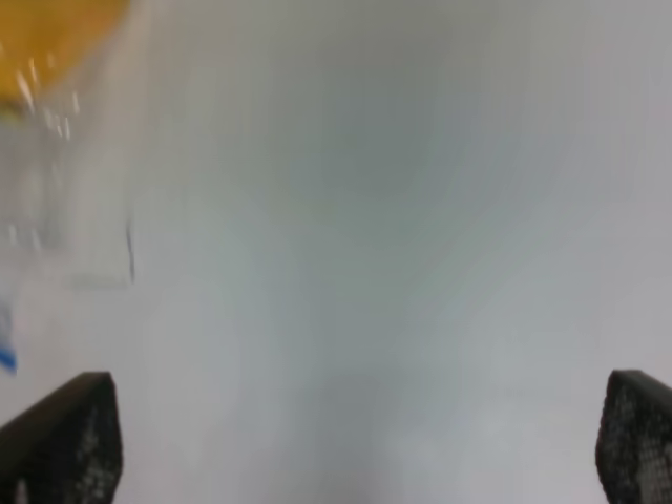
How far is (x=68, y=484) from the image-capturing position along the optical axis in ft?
0.36

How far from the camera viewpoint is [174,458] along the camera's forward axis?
36.4cm

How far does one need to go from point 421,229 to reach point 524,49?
0.10 meters

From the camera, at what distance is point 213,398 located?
35.8 centimetres

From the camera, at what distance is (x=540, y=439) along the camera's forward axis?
0.35 metres

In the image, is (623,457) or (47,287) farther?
(47,287)

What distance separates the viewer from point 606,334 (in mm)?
339

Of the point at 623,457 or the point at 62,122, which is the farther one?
the point at 62,122

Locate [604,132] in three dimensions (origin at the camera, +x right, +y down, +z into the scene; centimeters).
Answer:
(13.3, -6.0, 32.4)

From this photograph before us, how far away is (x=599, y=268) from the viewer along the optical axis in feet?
1.10

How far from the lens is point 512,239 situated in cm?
33.4

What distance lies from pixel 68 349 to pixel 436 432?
0.685 feet

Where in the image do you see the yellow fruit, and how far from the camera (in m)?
(47, 43), 0.307 m

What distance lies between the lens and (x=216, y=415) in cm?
35.9

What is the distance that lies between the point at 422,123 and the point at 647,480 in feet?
0.80

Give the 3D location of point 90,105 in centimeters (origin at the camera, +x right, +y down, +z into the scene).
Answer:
(-13.0, -7.7, 33.9)

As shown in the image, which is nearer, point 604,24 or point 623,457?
point 623,457

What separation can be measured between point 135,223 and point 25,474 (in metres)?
0.26
